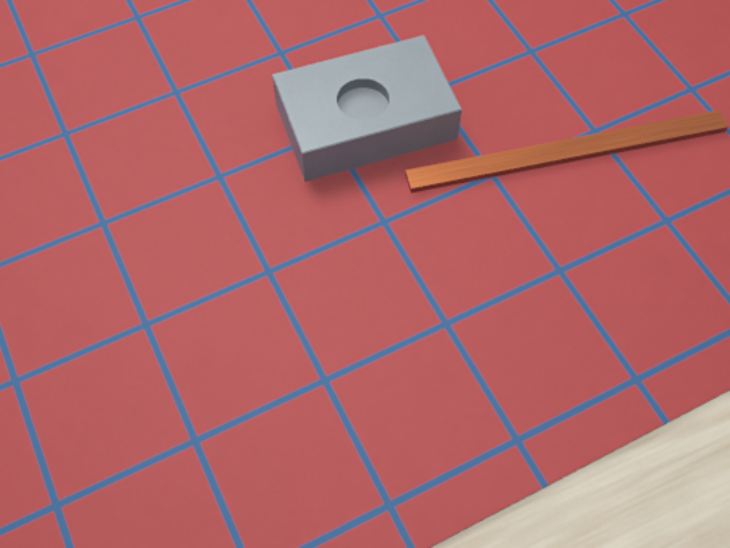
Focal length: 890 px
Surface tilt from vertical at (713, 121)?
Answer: 89 degrees
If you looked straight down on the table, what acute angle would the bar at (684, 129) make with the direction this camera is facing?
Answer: 77 degrees
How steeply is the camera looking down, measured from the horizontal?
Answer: 61 degrees
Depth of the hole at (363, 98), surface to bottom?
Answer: 0.6 cm
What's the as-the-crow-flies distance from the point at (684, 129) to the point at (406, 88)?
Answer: 12.4 cm
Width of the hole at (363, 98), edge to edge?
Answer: 2.3 cm
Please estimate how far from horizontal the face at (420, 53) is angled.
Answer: 0 degrees
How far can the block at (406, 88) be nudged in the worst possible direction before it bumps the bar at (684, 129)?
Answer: 1.1 cm
